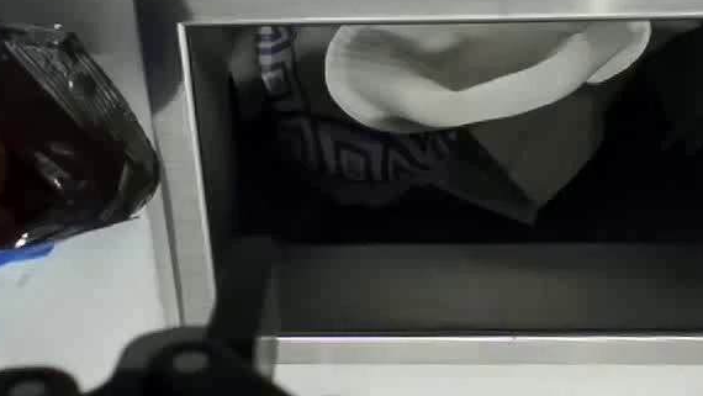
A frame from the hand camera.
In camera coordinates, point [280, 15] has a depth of 346 millimetres.
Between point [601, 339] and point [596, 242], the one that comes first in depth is point [601, 339].
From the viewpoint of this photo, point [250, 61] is 565 millimetres away.
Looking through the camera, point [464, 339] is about 425 millimetres away.
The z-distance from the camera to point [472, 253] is 474 millimetres.
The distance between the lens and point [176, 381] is 112 millimetres.
